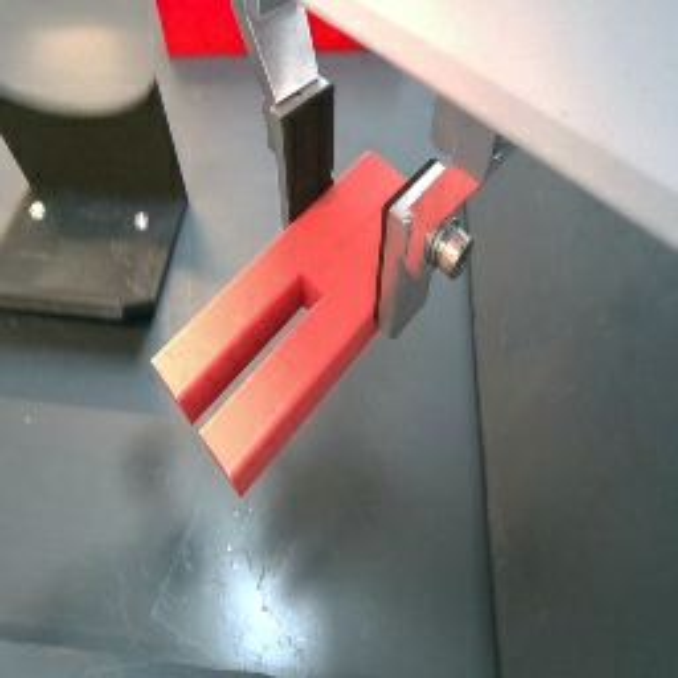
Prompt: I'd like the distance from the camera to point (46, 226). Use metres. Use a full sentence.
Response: Point (46, 226) appears at a camera distance of 0.289 meters.

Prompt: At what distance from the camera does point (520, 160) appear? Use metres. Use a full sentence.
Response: Looking through the camera, point (520, 160) is about 0.277 meters away.

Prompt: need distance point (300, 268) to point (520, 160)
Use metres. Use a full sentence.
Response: The Euclidean distance from point (300, 268) to point (520, 160) measures 0.211 meters.

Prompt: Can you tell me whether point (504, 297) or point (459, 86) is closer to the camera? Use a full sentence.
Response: In the depth comparison of point (504, 297) and point (459, 86), the closer one is point (459, 86).

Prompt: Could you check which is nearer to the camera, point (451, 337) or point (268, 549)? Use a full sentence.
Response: Of the two, point (451, 337) and point (268, 549), the one nearest the camera is point (268, 549).

